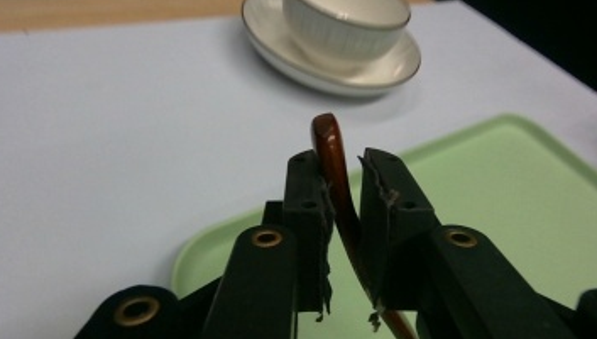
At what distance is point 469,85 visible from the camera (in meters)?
0.419

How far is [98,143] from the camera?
0.240 m

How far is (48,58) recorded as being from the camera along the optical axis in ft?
0.921

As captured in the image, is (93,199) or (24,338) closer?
(24,338)

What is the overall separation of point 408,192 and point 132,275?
0.162m

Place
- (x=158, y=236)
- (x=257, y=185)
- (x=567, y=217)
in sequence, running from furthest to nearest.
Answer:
(x=567, y=217) → (x=257, y=185) → (x=158, y=236)

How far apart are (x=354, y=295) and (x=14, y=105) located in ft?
0.816

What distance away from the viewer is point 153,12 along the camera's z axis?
1.293ft

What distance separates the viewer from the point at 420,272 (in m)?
0.077

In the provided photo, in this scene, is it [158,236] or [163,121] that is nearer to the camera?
[158,236]

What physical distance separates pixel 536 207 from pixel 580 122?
208 mm

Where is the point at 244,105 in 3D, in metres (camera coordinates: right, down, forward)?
(-0.044, -0.051, 0.299)

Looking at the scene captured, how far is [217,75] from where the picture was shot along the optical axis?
31.7 cm

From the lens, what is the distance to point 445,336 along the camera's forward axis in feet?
0.212

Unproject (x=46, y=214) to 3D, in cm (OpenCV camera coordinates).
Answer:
(-13.7, 2.4, 20.1)

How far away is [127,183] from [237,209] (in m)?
0.068

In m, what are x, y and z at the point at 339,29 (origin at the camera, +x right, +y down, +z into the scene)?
(0.032, -0.111, 0.290)

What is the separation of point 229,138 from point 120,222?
96 mm

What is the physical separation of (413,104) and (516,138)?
111 mm

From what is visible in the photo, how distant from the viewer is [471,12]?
58.6 cm

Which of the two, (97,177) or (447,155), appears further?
(447,155)

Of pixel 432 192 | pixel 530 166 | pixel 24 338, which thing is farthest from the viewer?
pixel 530 166

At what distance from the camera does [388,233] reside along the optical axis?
77 mm
